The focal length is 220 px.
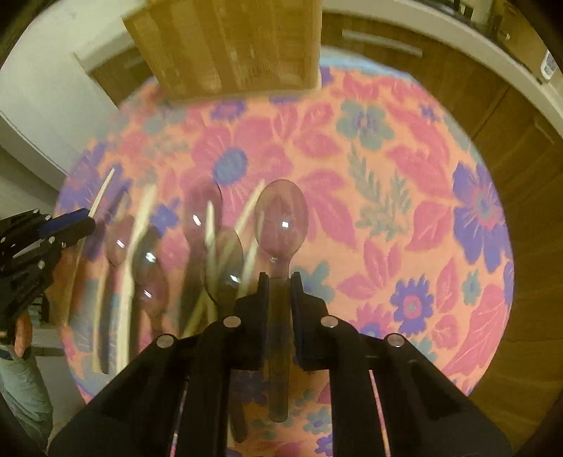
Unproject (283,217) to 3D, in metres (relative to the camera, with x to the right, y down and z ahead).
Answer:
(0.002, -0.006, 0.125)

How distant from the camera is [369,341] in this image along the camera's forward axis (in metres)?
0.069

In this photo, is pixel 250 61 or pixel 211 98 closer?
pixel 250 61

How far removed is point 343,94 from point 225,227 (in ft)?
0.620

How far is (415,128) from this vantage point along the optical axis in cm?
17.9

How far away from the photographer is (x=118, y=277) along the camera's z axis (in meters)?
0.158

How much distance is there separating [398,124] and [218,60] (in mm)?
192

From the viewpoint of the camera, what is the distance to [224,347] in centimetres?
6.4

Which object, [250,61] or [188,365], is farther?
[250,61]

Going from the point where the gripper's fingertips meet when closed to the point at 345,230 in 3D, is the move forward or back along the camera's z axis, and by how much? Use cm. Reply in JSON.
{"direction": "forward", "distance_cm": 2.5}

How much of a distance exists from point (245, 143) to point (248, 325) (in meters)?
0.159

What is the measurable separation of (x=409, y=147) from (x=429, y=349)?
0.596 feet

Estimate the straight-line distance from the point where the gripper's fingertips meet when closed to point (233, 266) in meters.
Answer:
0.043

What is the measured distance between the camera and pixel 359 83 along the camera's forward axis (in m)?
0.202

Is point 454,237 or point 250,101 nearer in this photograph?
point 454,237

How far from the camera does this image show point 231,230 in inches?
6.36

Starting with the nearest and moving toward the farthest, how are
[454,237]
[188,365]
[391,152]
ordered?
[188,365] → [454,237] → [391,152]

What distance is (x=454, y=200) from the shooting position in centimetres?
15.3

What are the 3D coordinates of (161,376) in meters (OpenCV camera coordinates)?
(-0.037, 0.045, 0.047)

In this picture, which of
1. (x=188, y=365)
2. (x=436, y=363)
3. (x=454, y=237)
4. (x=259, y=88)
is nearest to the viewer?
(x=188, y=365)

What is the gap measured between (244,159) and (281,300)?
12.3 cm

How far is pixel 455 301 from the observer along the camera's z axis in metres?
0.128

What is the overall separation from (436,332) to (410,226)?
9.0cm

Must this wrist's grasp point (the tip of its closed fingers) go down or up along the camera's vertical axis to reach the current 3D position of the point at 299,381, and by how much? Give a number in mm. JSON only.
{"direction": "down", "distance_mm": 72}

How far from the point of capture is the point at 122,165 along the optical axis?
0.642 ft

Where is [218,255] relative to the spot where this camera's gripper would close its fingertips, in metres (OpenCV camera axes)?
(-0.048, -0.017, 0.027)

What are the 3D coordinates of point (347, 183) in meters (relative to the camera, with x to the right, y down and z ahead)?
(0.054, -0.037, 0.165)
